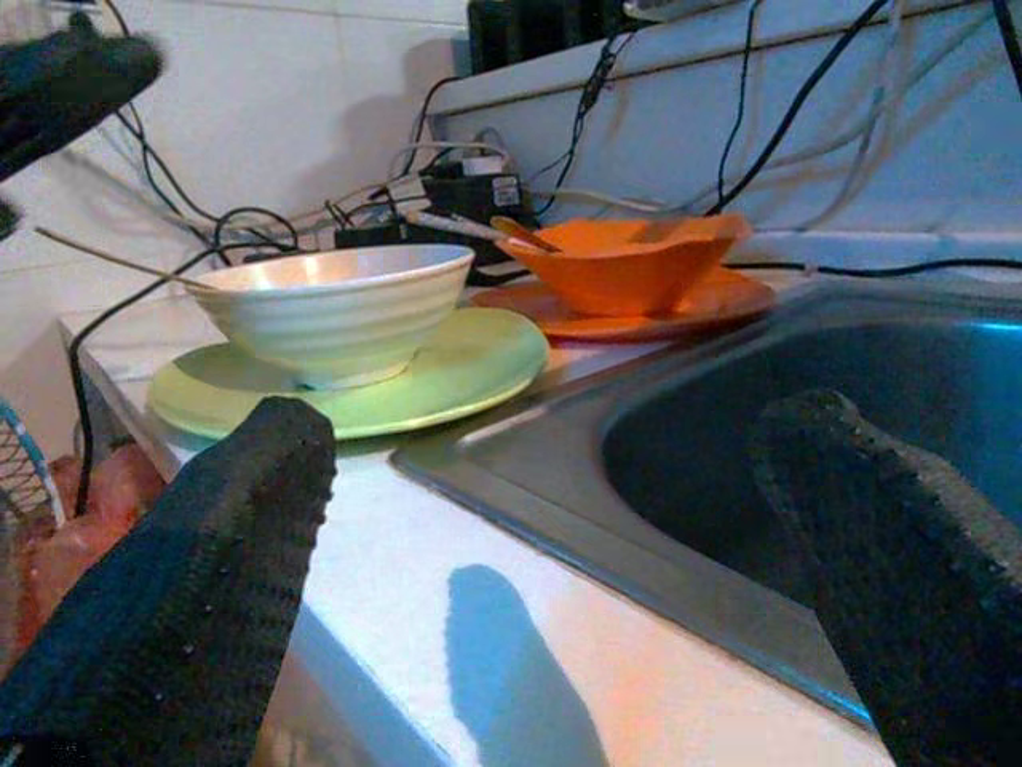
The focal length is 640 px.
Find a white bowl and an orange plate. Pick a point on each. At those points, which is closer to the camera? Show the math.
White bowl: at (342, 318), depth: about 30.5 cm
Orange plate: at (725, 299), depth: about 45.2 cm
Compare the depths: 30.5 < 45.2
Answer: white bowl
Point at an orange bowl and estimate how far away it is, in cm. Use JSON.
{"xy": [636, 278], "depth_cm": 42.7}
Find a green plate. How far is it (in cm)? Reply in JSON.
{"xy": [484, 355], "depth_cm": 37.1}
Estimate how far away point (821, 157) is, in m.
0.545
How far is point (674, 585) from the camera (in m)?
0.178
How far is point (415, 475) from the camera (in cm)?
25.6
